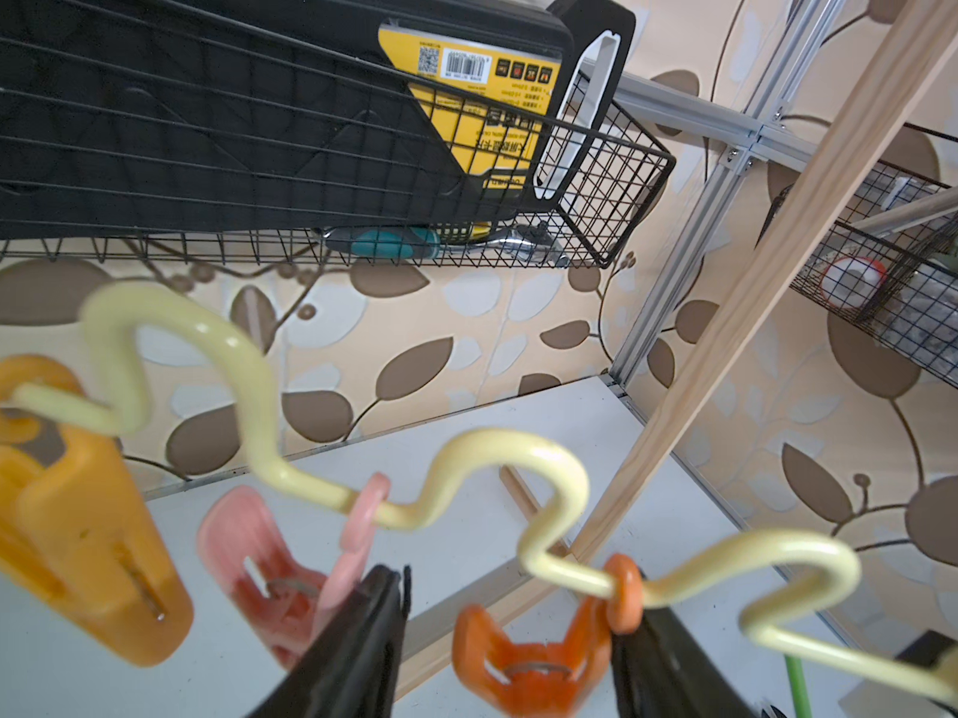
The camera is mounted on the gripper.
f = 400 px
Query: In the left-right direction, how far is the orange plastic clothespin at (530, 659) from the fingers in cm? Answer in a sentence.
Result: It comes to 0.6 cm to the right.
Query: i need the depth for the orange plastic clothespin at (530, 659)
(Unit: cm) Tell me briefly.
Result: About 9.9 cm from the camera.
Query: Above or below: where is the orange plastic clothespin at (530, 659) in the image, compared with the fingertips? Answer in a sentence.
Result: The orange plastic clothespin at (530, 659) appears below the fingertips in the image.
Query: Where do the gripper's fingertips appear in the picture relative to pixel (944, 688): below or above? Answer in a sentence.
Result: The gripper's fingertips appear above pixel (944, 688) in the picture.
